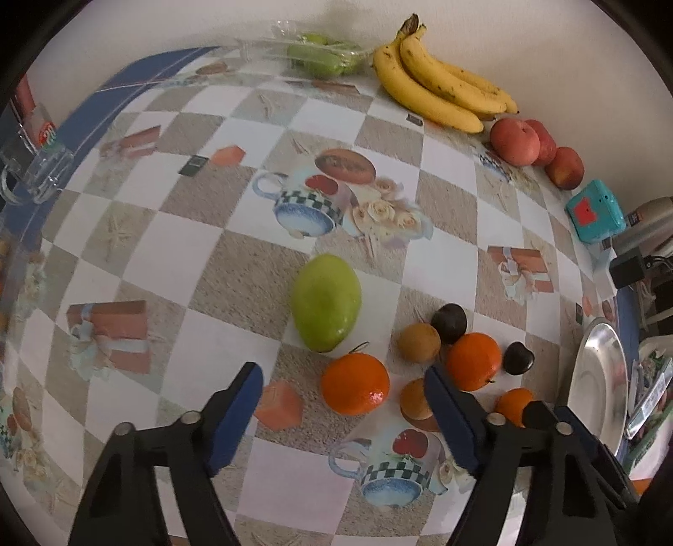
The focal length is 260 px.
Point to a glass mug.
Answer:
(38, 174)

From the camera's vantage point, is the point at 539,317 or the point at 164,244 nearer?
the point at 164,244

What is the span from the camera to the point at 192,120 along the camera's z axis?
189mm

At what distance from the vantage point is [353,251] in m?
0.180

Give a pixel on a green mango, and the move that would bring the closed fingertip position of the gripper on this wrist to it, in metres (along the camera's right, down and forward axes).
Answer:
[326,308], offset (-0.007, -0.029, -0.001)

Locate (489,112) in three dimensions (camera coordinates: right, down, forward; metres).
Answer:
(0.190, -0.234, 0.227)

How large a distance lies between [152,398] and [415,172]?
0.278 meters

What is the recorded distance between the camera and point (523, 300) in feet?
0.653

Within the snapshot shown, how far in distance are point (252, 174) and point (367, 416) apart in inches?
7.76

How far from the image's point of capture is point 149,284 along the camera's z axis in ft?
0.474

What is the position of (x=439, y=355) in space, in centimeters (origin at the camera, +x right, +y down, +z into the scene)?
(6.9, 4.2, 16.8)

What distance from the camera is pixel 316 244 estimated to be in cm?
17.6

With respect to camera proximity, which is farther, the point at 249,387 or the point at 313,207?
the point at 313,207

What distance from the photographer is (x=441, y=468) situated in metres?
0.144

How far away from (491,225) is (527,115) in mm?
310

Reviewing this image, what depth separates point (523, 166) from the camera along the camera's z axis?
0.257m

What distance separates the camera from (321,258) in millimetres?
138

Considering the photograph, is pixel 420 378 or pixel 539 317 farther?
pixel 539 317

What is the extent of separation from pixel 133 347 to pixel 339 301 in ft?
0.463
